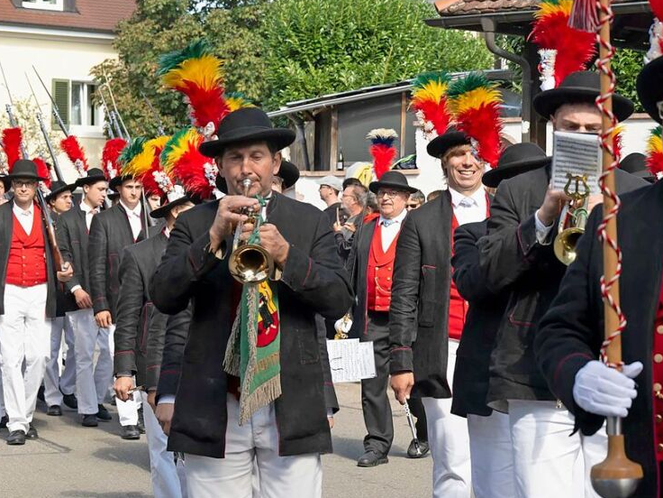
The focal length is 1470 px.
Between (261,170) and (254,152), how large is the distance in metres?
0.08

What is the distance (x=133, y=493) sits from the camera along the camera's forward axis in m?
9.94

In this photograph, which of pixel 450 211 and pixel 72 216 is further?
pixel 72 216

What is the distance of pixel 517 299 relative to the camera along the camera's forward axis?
5.77m

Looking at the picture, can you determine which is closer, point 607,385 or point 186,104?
point 607,385

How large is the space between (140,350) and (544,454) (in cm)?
405

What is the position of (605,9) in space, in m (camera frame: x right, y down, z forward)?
(0.73, -0.64, 3.90)

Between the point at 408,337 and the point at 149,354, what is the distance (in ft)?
6.19

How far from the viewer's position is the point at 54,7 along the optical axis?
5397 centimetres

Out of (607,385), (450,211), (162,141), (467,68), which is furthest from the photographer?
(467,68)

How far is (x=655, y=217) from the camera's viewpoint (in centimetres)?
390

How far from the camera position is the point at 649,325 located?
149 inches

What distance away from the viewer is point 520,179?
5929 millimetres

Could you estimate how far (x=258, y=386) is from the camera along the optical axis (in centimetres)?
542

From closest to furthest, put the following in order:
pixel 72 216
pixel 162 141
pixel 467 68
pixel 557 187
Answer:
pixel 557 187 < pixel 162 141 < pixel 72 216 < pixel 467 68

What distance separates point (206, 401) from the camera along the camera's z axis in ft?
18.2

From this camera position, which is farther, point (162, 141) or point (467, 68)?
point (467, 68)

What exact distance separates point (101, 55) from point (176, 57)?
49068 millimetres

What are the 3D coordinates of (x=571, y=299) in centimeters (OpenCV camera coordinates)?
(67, 14, 408)

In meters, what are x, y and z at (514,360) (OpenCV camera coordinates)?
(0.72, 0.43, 5.71)

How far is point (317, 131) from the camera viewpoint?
39288 millimetres

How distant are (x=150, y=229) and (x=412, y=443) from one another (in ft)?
9.63

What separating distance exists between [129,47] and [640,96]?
153 ft
